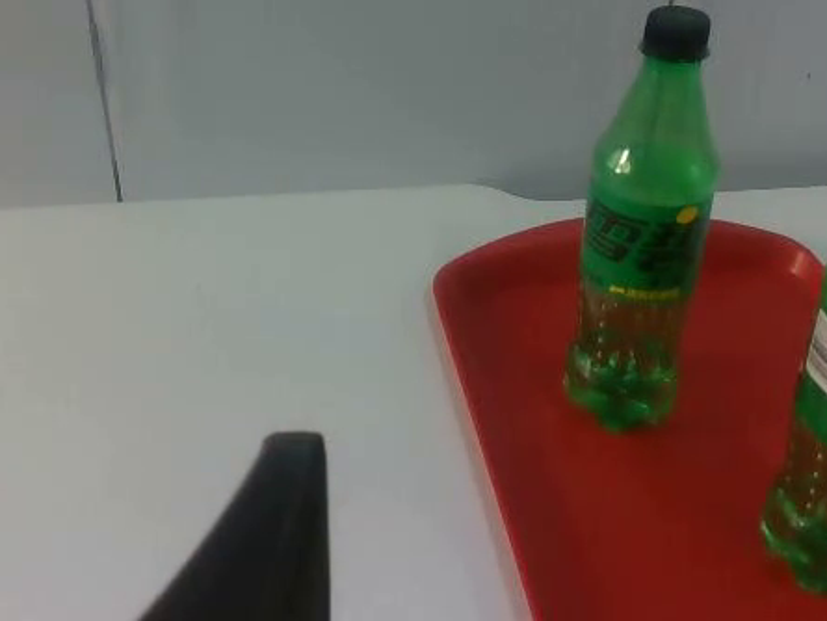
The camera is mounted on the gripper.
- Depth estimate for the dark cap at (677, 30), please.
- 51.6 centimetres
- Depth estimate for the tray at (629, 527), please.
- 57.9 centimetres
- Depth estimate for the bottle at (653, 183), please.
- 54.7 centimetres
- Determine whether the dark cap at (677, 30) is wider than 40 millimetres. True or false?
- false
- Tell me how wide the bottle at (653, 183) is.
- 5.8 centimetres
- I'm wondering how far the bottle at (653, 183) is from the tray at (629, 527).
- 17.6 centimetres
